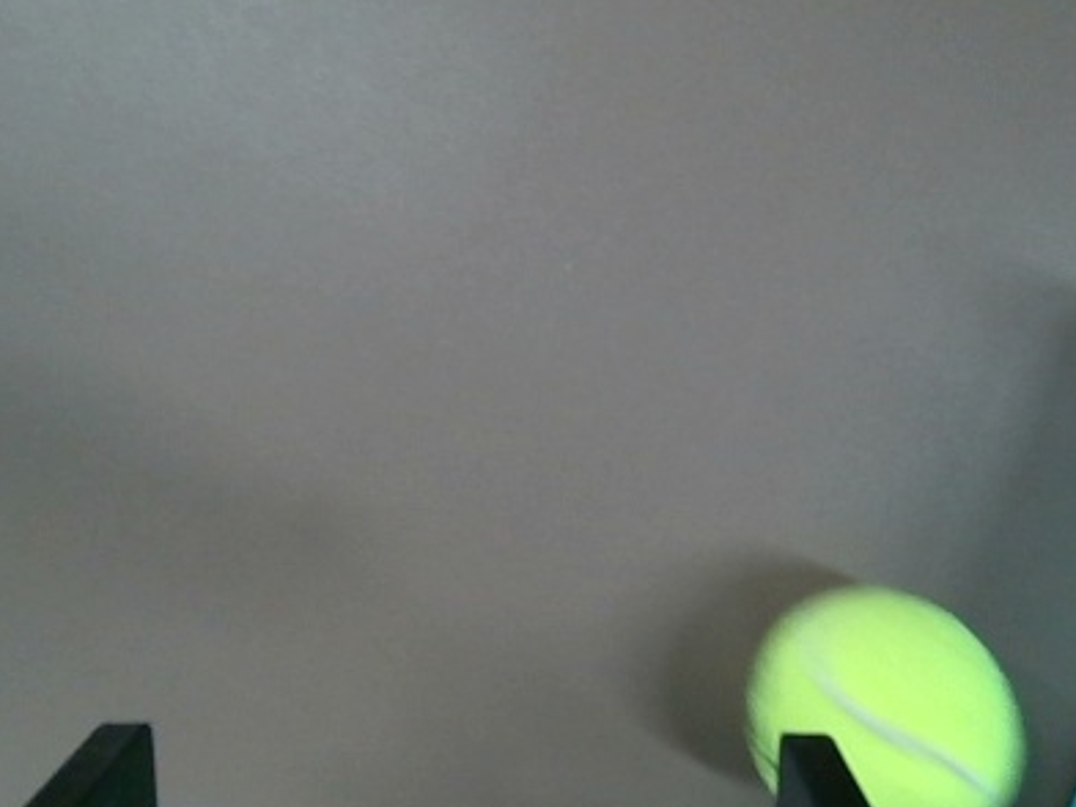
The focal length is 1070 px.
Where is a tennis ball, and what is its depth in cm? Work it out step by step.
Pixel: (876, 668)
Edges: (762, 651), (1020, 780)
Span in the image = √((1020 - 762)² + (780 - 651)²) = 288 px
Actual span ≈ 7.1 cm
Distance = focal length · actual span / span in the image = 1070 · 7.1 / 288 = 26.4 cm
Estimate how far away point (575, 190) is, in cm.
30.4
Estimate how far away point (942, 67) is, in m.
0.305
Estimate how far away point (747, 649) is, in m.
0.308
